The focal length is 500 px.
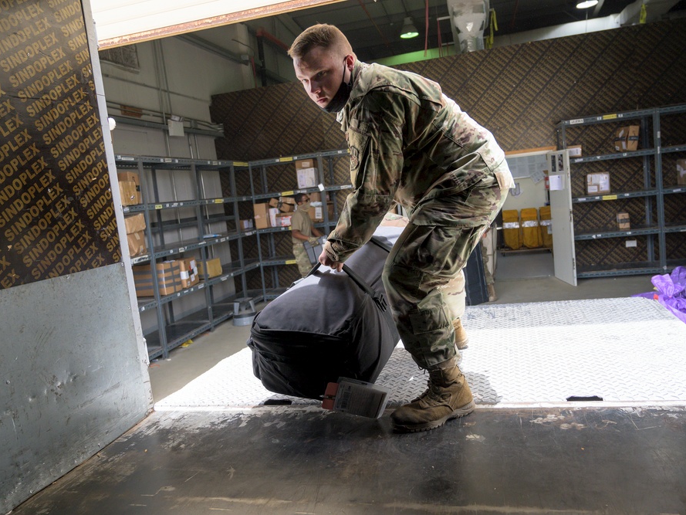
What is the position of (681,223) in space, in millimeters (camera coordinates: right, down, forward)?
(4960, -498, 7226)

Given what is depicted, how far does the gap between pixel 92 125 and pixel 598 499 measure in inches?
97.1

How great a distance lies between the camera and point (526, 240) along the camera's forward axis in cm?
1087

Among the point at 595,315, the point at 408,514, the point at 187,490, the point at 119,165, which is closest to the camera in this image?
the point at 408,514

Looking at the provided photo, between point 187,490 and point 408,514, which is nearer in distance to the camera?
point 408,514

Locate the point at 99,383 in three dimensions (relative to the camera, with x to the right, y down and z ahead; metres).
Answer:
(-1.08, 0.56, 2.23)

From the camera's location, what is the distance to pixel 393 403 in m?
2.28

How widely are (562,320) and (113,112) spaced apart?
543 cm

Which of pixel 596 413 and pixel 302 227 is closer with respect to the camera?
pixel 596 413

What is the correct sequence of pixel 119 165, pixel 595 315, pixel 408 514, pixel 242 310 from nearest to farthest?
1. pixel 408 514
2. pixel 595 315
3. pixel 119 165
4. pixel 242 310

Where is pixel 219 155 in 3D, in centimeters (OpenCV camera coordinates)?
(-221, -183, 894)

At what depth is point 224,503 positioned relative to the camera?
1620mm

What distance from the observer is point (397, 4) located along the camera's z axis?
9879 millimetres

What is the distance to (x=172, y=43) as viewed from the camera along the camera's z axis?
7386mm

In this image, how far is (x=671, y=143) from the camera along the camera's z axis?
7.27 meters

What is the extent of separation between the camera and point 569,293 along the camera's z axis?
263 inches

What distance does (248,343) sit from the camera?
90.1 inches

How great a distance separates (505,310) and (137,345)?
256cm

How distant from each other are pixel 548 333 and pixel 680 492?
171 cm

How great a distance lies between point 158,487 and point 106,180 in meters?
1.41

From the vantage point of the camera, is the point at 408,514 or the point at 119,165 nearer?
the point at 408,514

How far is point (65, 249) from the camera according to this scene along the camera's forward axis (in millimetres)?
2110

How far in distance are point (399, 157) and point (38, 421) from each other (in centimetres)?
172
